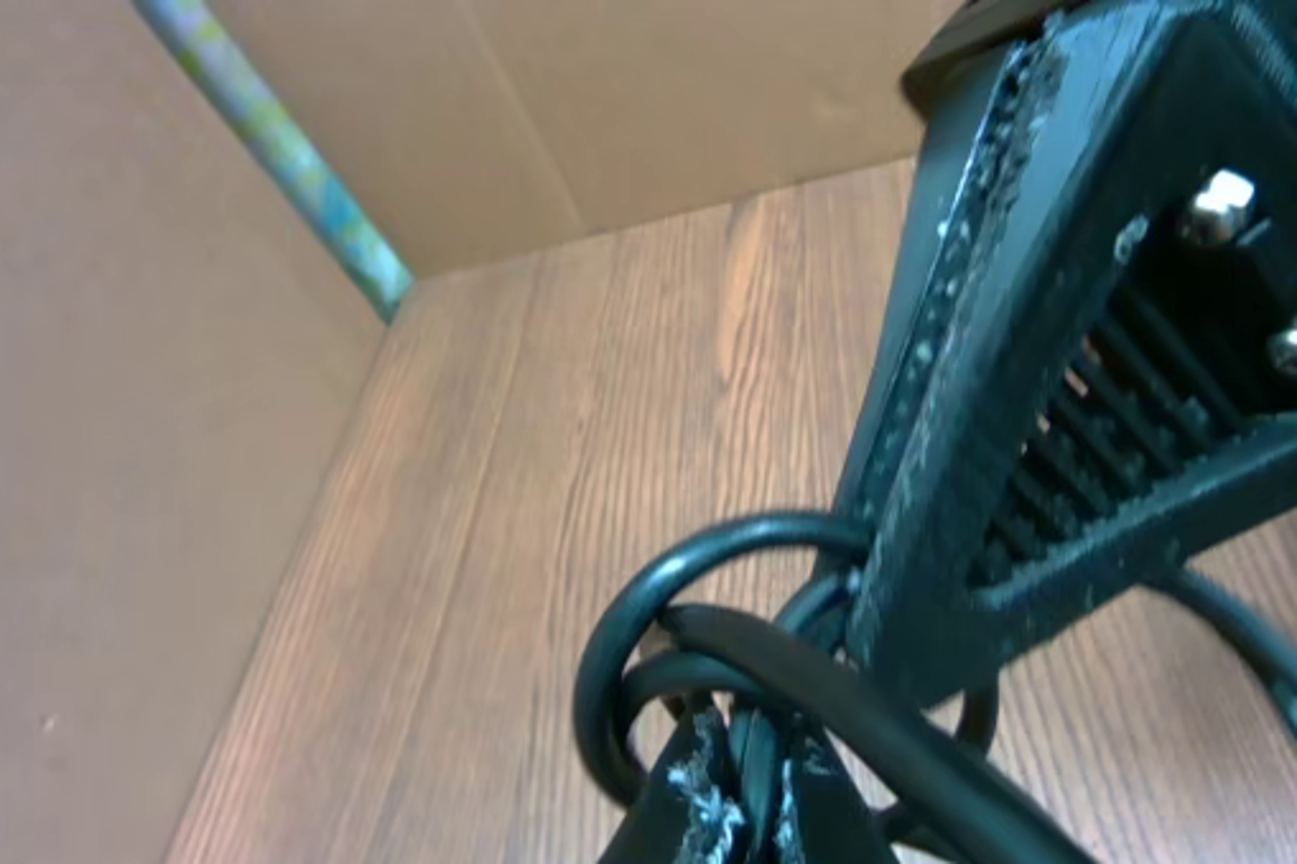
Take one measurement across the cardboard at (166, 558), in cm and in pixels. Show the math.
Physical size ≈ 59.3 cm
Edges: (166, 57), (166, 844)
Apparent size = 844 - 57 = 787 px
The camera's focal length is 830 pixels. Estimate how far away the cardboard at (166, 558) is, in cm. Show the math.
Distance from the camera = focal length * physical size / apparent size = 830 * 59.3 / 787 = 62.5 cm
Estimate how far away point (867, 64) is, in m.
0.726
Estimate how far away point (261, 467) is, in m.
0.678
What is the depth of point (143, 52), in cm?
63.7
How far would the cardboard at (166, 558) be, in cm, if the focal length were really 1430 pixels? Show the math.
Distance from the camera = focal length * physical size / apparent size = 1430 * 59.3 / 787 = 107.7 cm
